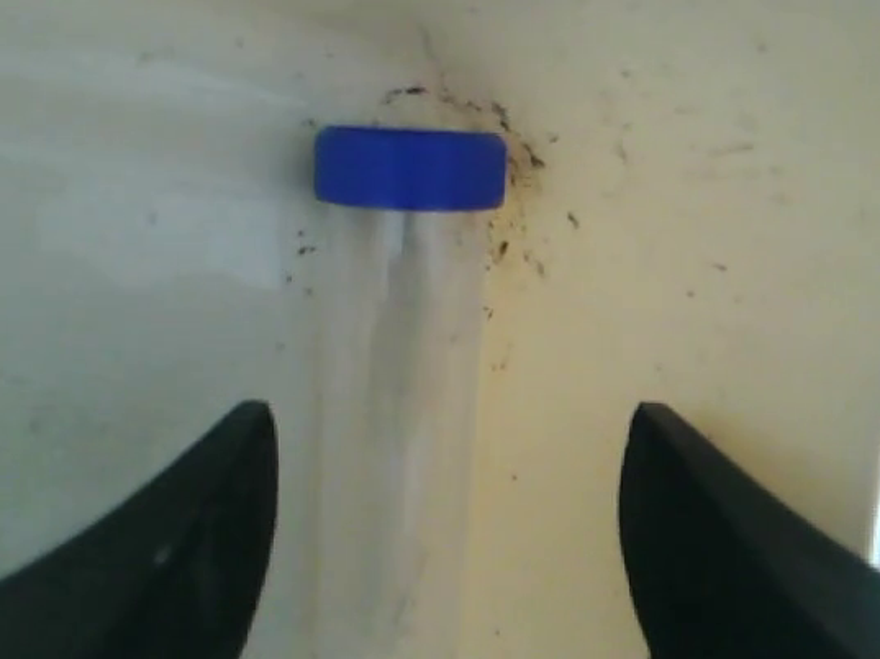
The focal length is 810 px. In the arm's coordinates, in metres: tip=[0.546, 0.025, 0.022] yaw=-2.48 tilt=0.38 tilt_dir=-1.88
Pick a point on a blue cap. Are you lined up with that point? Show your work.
Blue cap: at (369, 166)
Going straight down, the gripper lands at: (427, 422)
Gap right in the picture ≈ -0.012 m
Gap up in the picture ≈ 0.043 m
Picture right, in the arm's axes = (cos(yaw), sin(yaw)) = (cos(-2.48), sin(-2.48)) = (-0.789, -0.614)
Picture up, in the arm's axes = (-sin(yaw), cos(yaw)) = (0.614, -0.789)
Move = gap right · picture right + gap up · picture up = -0.012 · (-0.789, -0.614) + 0.043 · (0.614, -0.789) = (0.036, -0.027) m
Target = tip + move = (0.546, 0.025) + (0.036, -0.027) = (0.582, -0.002) m
Distance to move = √(0.036² + (-0.027)²) = 0.045 m
Lined up (within 0.02 m)? 0.045 ≥ 0.02, so no
